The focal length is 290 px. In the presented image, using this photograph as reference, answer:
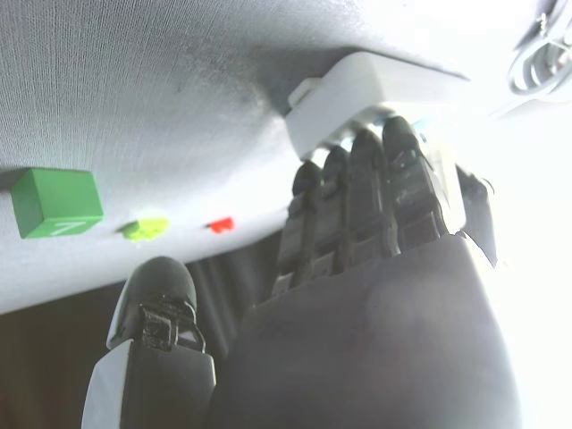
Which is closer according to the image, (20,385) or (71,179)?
(71,179)

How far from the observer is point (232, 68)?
13.7cm

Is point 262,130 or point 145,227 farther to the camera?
point 145,227

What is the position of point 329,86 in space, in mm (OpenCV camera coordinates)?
(13, -82, 169)

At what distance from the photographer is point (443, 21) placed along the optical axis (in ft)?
0.554

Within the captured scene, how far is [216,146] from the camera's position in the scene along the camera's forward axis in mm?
208

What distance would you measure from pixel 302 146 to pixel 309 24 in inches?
2.62

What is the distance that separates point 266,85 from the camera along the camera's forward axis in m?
0.162

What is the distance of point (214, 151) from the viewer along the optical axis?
21.5cm

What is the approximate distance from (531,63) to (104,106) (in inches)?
13.40

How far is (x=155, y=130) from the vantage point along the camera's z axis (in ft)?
0.528

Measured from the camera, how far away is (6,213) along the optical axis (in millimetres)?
181

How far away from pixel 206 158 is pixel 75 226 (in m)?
0.094

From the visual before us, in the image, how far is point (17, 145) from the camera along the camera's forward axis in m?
0.127

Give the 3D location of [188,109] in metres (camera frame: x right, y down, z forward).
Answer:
(-0.062, -0.062, 0.154)

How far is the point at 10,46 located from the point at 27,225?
0.098m

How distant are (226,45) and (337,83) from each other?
6.7cm

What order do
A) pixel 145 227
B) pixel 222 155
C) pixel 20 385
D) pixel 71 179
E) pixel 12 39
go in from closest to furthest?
pixel 12 39, pixel 71 179, pixel 222 155, pixel 145 227, pixel 20 385

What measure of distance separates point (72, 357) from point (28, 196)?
695mm

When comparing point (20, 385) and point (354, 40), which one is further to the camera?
point (20, 385)

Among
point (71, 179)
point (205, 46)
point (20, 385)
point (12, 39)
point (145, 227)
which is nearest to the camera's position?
point (12, 39)

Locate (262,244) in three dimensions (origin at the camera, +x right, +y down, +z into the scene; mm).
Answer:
(-155, 58, 1041)

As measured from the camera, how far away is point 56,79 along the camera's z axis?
0.337 feet
